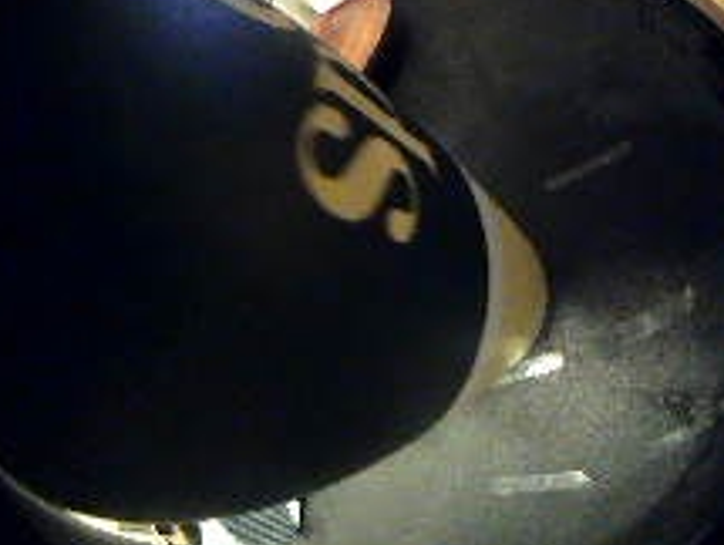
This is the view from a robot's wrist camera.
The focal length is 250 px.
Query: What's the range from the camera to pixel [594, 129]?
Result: Roughly 8.3 cm from the viewpoint.
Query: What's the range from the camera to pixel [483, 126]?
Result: Roughly 12.6 cm from the viewpoint.
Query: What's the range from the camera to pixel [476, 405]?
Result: Roughly 11.7 cm from the viewpoint.
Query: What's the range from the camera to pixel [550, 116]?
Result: Roughly 9.9 cm from the viewpoint.
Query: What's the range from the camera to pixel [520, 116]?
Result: Roughly 11.1 cm from the viewpoint.
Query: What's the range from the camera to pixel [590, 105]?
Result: Roughly 8.3 cm from the viewpoint.
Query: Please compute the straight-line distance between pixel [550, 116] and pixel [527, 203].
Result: approx 5.5 cm
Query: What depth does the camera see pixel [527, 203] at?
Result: Roughly 10.9 cm.
